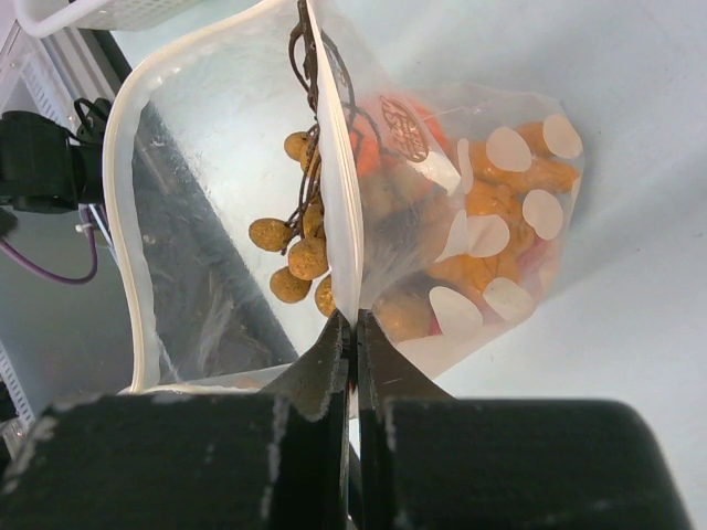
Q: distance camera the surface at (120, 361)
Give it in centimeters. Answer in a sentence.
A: The surface at (120, 361) is at a depth of 57.0 centimeters.
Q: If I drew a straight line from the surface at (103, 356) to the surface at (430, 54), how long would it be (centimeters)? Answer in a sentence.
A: The estimated distance from the surface at (430, 54) to the surface at (103, 356) is 55.7 centimeters.
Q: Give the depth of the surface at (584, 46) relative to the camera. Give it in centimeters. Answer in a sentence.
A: From where the picture was taken, the surface at (584, 46) is about 28.6 centimeters away.
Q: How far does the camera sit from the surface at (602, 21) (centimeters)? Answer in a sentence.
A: Relative to the camera, the surface at (602, 21) sits at a depth of 28.0 centimeters.
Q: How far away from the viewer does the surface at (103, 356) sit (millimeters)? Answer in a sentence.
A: Looking through the camera, the surface at (103, 356) is about 587 millimeters away.
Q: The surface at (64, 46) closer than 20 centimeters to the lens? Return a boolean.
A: false
